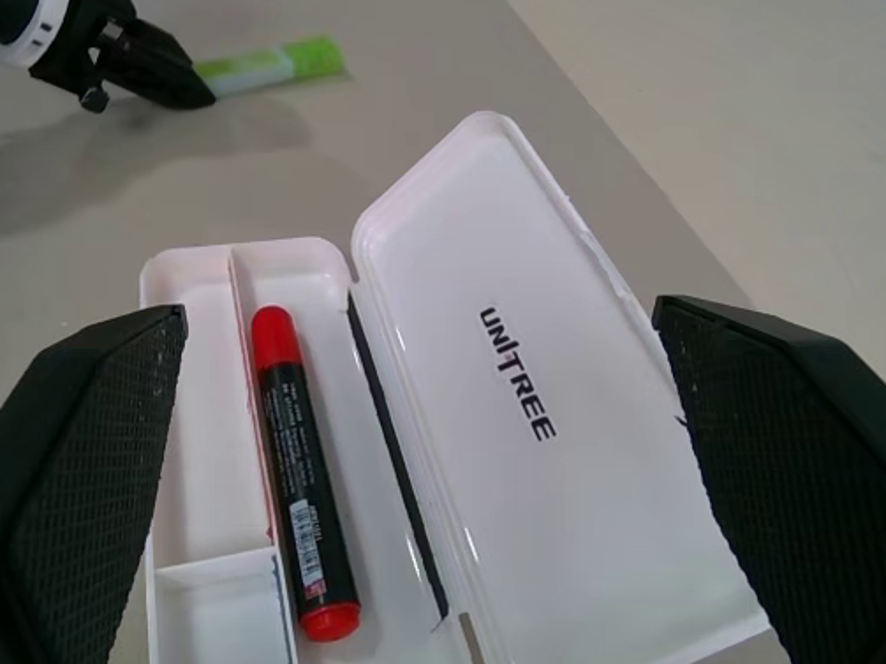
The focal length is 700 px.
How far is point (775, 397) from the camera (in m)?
0.07
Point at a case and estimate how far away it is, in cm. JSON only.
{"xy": [520, 492], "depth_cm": 20.5}
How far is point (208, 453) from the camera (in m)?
0.26
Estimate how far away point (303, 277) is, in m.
0.31
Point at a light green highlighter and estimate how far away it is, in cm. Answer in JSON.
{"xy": [316, 57], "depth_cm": 44.3}
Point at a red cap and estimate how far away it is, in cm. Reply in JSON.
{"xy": [335, 620], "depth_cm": 20.6}
